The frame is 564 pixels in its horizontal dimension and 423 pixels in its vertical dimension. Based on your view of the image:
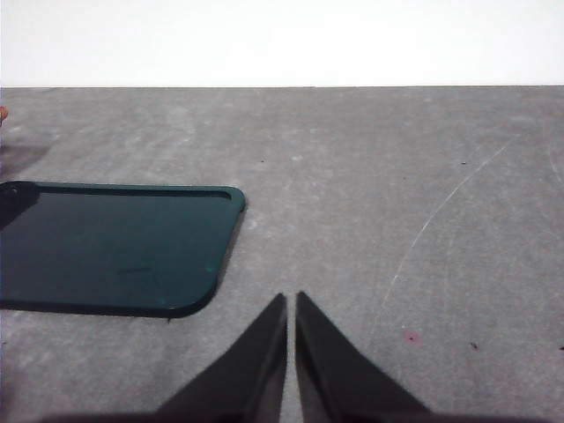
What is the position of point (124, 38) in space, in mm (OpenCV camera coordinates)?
(-275, -288, 669)

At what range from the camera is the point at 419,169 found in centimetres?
43.2

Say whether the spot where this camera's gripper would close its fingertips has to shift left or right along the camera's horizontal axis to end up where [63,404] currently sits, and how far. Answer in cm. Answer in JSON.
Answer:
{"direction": "left", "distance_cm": 12.6}

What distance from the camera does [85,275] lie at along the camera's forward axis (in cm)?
30.2

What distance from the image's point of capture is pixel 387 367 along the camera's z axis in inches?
9.14

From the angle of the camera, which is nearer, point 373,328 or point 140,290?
point 373,328

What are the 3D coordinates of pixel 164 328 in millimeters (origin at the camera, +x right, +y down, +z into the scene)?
(-82, 78, 262)

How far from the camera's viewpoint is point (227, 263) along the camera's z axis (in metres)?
0.313

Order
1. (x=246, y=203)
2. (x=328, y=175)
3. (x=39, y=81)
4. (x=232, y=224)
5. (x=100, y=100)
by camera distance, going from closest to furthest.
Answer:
(x=232, y=224) → (x=246, y=203) → (x=328, y=175) → (x=100, y=100) → (x=39, y=81)

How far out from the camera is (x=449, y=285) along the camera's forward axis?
286 millimetres

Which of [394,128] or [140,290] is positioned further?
[394,128]

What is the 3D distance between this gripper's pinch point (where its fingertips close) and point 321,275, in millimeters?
178

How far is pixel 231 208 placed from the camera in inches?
14.53

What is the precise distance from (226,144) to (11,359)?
32.4cm

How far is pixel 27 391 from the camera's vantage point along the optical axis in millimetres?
226

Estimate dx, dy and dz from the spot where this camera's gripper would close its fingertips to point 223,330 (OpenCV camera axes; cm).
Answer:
(-4.4, 4.9, 13.6)

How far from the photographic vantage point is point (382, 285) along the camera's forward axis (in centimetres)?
28.9

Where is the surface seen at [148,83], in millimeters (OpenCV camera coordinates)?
(-249, -225, 707)

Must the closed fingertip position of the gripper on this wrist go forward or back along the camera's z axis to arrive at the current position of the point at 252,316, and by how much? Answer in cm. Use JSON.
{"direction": "forward", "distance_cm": 14.5}

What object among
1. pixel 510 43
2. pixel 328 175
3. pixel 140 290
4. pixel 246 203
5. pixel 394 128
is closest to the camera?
pixel 140 290

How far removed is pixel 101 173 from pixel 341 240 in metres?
0.287

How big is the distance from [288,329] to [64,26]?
677mm

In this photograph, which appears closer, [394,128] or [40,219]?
[40,219]

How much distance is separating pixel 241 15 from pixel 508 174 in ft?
1.514

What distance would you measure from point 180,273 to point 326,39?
1.603 ft

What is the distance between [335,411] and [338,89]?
659mm

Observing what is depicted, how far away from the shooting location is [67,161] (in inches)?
18.71
